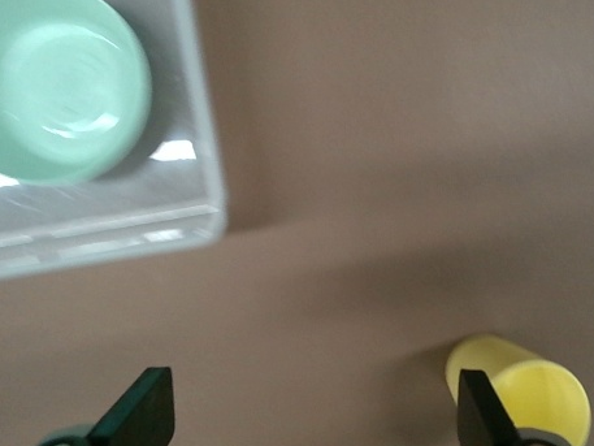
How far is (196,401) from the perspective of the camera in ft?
1.234

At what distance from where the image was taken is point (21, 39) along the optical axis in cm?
34.6

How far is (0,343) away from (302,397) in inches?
8.37

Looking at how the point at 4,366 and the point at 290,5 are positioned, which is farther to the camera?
the point at 4,366

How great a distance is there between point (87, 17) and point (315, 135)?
6.51 inches

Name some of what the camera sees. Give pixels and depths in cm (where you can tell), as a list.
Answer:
- yellow cup (524, 394): 34.4 cm
- clear box (194, 89)
- mint-green bowl (42, 78): 35.0 cm

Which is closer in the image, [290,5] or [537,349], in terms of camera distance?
[290,5]

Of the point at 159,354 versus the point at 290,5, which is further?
the point at 159,354

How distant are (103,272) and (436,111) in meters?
0.261

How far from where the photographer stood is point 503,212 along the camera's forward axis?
1.200ft

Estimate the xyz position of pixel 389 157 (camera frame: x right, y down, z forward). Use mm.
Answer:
(67, -47, 359)

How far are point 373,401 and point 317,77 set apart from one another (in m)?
0.242

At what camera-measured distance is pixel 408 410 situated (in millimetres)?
381

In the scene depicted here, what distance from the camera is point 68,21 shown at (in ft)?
1.122

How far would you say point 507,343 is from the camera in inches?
13.80

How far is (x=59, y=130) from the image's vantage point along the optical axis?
0.354 meters

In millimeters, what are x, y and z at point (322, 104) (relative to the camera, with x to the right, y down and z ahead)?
(19, -84, 354)

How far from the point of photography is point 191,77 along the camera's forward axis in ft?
1.151
